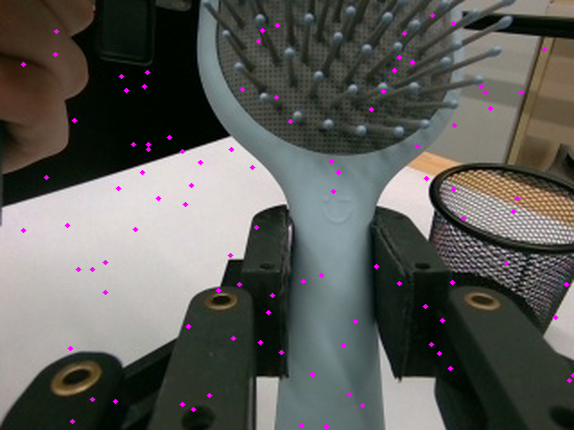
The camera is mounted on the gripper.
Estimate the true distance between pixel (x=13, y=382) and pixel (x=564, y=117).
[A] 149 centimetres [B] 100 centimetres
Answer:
A
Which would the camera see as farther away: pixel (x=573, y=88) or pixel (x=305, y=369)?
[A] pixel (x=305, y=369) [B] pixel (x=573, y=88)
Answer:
B
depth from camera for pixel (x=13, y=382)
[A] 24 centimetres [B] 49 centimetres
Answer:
A
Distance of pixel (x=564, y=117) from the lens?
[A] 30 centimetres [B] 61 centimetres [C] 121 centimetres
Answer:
C
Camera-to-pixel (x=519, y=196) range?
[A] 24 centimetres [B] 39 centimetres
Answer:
A
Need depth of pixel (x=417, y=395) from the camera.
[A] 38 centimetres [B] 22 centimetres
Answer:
B
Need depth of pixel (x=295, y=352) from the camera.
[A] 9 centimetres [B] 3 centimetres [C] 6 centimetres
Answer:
A
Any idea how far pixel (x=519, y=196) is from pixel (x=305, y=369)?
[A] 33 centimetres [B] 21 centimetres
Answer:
B
